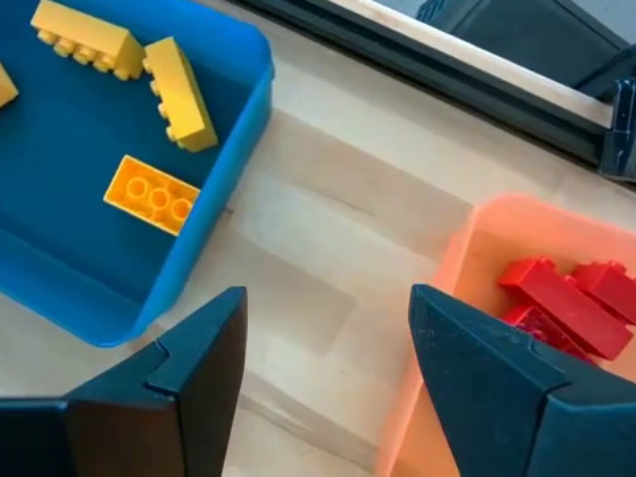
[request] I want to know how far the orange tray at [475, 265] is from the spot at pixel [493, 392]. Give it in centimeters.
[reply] 21.4cm
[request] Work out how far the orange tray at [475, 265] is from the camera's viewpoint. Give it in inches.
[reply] 10.8in
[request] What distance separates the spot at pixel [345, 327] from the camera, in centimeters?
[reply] 27.7cm
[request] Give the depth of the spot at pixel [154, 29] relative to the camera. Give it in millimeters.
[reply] 274mm
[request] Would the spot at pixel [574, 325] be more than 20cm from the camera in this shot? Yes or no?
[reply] yes
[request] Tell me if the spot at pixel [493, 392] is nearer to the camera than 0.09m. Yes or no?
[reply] yes
